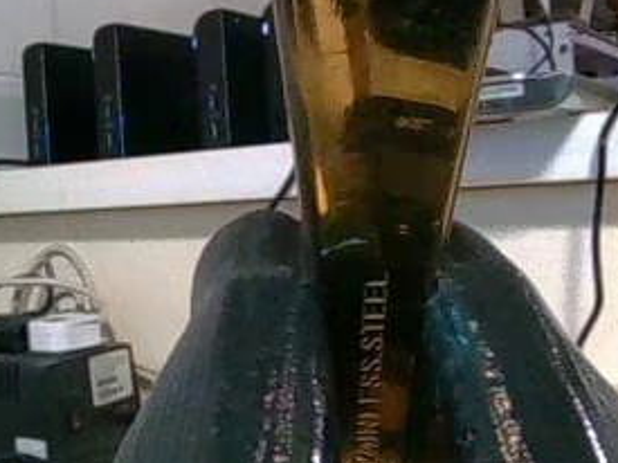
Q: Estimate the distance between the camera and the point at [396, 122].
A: approximately 7.3 cm
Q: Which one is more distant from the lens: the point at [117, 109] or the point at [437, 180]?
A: the point at [117, 109]
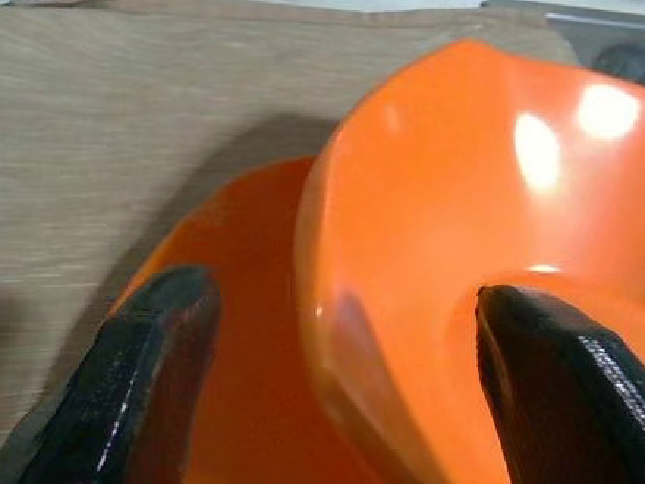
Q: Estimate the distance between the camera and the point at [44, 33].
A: approximately 26.4 cm
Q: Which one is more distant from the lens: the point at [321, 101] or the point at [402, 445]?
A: the point at [321, 101]
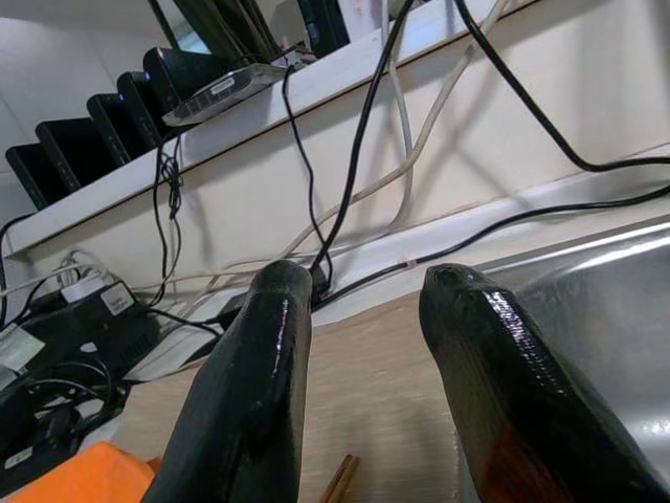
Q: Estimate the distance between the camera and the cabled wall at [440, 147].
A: approximately 43.5 cm
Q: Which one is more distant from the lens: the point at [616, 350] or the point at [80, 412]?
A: the point at [80, 412]
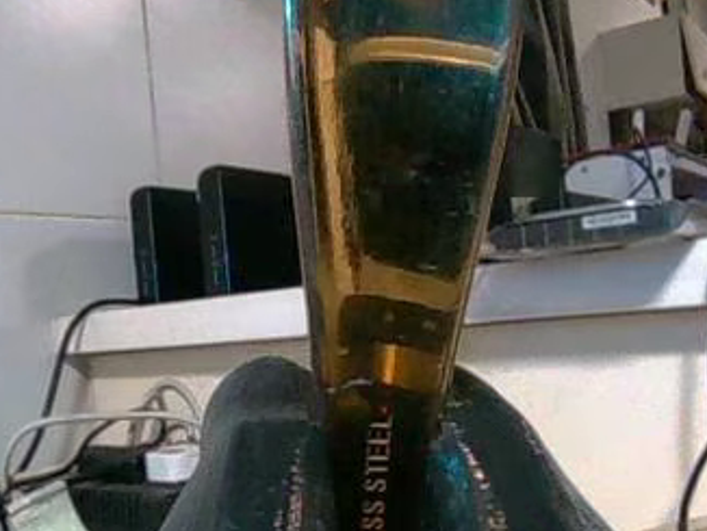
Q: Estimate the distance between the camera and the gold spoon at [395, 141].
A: approximately 7.3 cm
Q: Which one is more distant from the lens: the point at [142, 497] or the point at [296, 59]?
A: the point at [142, 497]
